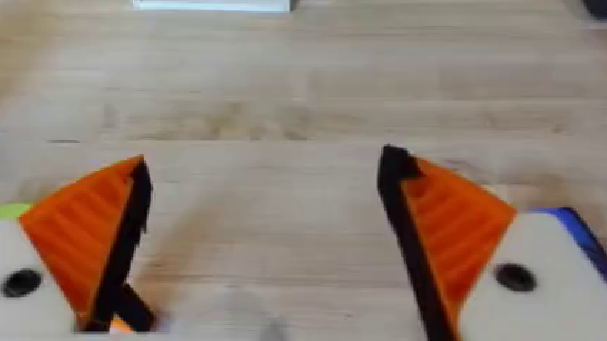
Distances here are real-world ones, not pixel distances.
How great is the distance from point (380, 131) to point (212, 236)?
0.191m

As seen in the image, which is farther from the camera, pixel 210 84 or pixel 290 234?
pixel 210 84

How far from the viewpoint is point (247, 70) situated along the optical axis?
557 mm

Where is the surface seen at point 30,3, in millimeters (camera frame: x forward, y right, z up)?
(619, -344, 211)

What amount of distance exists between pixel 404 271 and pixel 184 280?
0.182 metres

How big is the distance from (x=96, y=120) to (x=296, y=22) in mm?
249

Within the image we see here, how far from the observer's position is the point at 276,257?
0.449 meters

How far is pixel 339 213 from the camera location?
1.546 feet

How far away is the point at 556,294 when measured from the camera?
153mm

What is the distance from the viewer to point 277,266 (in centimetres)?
44.5

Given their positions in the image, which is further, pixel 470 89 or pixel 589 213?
pixel 470 89

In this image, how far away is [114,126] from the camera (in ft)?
1.700

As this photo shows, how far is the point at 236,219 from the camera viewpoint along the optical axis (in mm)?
466

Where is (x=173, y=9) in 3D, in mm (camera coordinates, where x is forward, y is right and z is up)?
(608, -157, 195)

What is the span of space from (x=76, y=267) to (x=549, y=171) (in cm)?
45.1

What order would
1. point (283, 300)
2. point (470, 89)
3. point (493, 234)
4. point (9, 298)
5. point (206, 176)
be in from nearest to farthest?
point (9, 298) → point (493, 234) → point (283, 300) → point (206, 176) → point (470, 89)

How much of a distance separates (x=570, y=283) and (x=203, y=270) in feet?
1.087

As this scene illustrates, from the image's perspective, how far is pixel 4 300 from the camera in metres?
0.130

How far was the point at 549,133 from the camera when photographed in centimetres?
51.6

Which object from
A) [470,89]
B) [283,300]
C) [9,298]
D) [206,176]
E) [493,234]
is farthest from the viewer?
[470,89]

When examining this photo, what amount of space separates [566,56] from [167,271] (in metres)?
0.457

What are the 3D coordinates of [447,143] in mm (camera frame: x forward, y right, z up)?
(510, 135, 26)

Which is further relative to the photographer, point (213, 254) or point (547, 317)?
point (213, 254)
